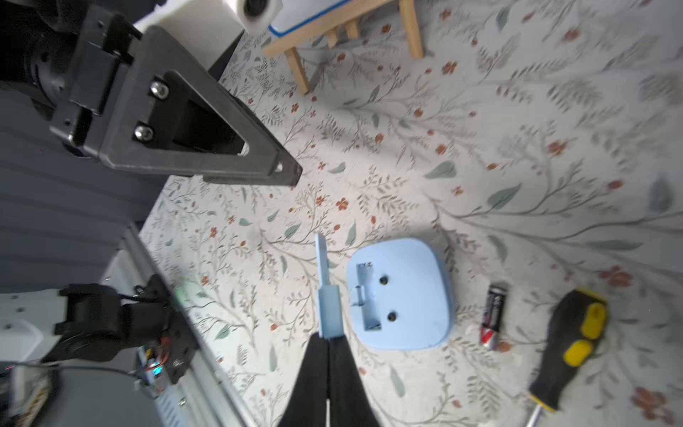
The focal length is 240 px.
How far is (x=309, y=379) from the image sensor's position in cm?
6.9

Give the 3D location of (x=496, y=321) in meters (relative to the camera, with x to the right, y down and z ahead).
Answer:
(0.136, 0.086, 0.196)

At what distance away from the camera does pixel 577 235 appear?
19.5cm

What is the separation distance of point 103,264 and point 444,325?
0.779 metres

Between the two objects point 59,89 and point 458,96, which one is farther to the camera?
point 458,96

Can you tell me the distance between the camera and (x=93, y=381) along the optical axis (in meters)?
0.484

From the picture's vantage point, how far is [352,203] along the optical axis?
12.03 inches

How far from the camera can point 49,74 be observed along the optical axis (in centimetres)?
13.1

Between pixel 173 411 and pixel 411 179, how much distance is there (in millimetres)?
459

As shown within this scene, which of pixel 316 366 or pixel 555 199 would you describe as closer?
pixel 316 366

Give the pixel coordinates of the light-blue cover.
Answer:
(329,310)

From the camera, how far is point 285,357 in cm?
29.3

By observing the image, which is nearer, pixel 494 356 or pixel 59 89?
pixel 59 89

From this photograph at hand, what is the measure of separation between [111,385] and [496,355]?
633mm

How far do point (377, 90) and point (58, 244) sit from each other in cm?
72.7

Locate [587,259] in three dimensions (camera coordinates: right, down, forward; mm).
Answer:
(203, 37, 189)

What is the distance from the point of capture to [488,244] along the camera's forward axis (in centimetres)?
22.3

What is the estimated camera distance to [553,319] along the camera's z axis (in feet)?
0.586
